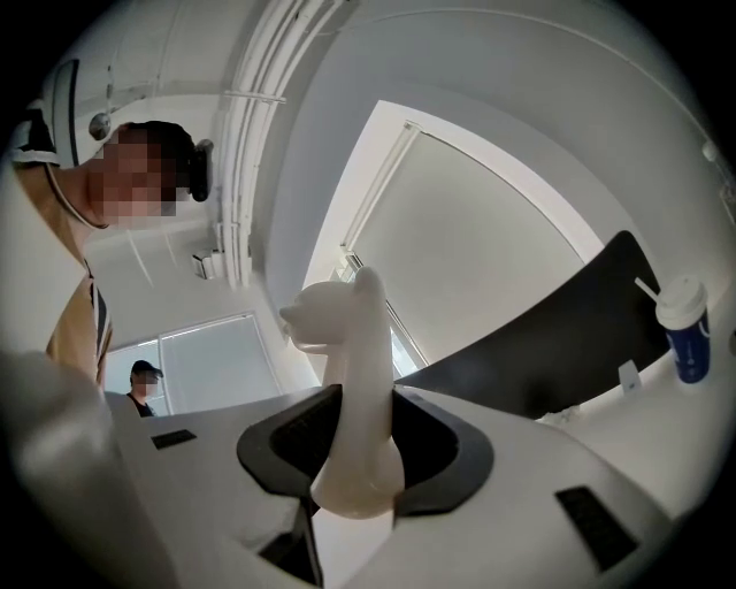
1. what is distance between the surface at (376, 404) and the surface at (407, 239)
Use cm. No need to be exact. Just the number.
71
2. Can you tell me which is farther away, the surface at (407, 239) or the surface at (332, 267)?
surface at (332, 267)
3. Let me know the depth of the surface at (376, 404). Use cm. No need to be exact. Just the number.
9
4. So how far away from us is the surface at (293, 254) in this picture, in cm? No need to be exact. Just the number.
118
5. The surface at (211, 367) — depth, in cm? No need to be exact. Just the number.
135
